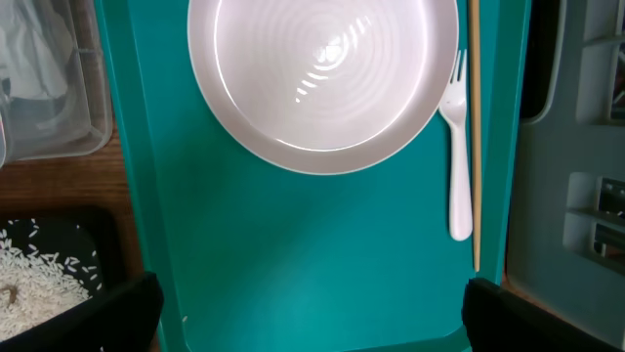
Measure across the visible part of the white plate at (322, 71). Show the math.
Real size ≈ 17.7 cm
Edge pixels: (199, 87), (445, 87)
Size in the image = 445 − 199 = 246 px
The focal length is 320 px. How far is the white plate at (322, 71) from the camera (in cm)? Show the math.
Distance from the camera = focal length × real size / size in the image = 320 × 17.7 / 246 = 23.0 cm
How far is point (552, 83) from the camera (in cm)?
23.0
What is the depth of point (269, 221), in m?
0.26
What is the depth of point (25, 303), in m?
0.25
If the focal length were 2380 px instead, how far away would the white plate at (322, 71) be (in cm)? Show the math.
Distance from the camera = focal length × real size / size in the image = 2380 × 17.7 / 246 = 171.2 cm
